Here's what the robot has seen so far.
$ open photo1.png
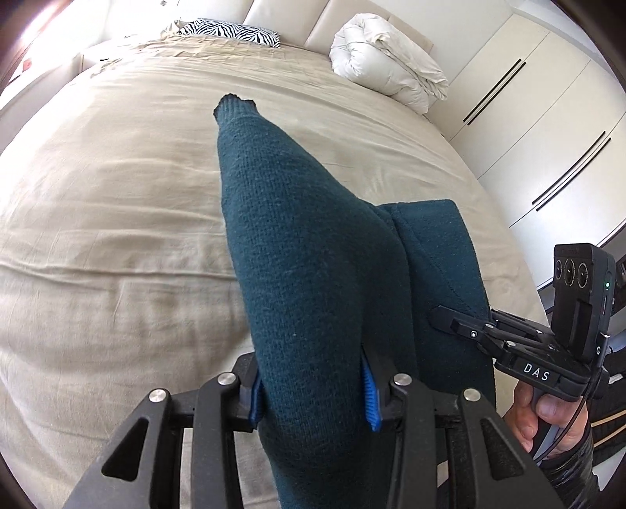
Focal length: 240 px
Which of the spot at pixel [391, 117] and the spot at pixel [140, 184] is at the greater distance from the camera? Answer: Between the spot at pixel [391, 117] and the spot at pixel [140, 184], the more distant from the lens is the spot at pixel [391, 117].
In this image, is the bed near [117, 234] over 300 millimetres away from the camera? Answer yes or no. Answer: No
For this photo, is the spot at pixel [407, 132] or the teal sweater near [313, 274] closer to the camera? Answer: The spot at pixel [407, 132] and the teal sweater near [313, 274] differ in depth, and the closer of them is the teal sweater near [313, 274].
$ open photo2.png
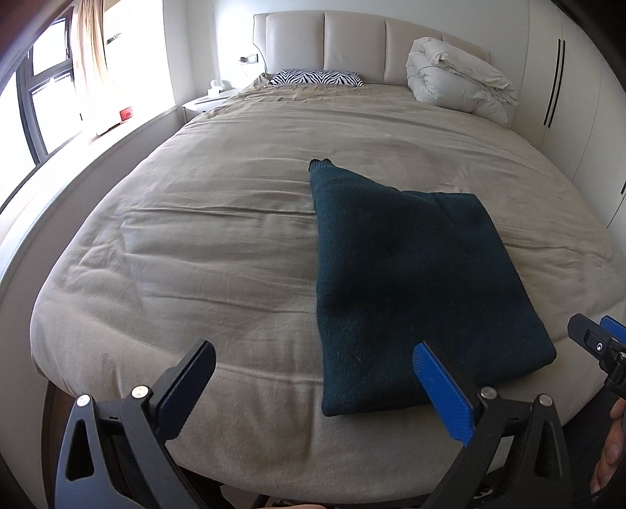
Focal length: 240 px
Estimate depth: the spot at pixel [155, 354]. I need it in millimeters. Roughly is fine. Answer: The z-distance from the camera to the spot at pixel [155, 354] is 179 millimetres.
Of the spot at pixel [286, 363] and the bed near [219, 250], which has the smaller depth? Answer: Of the bed near [219, 250] and the spot at pixel [286, 363], the one nearer the lens is the spot at pixel [286, 363].
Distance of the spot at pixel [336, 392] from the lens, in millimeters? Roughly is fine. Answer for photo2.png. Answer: The spot at pixel [336, 392] lies at roughly 152 millimetres from the camera.
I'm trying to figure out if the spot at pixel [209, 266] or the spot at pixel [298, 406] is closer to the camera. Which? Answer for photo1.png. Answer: Of the two, the spot at pixel [209, 266] and the spot at pixel [298, 406], the one nearest the camera is the spot at pixel [298, 406].
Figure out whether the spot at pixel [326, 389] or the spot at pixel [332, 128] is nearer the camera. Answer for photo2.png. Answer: Of the spot at pixel [332, 128] and the spot at pixel [326, 389], nearest the camera position is the spot at pixel [326, 389].
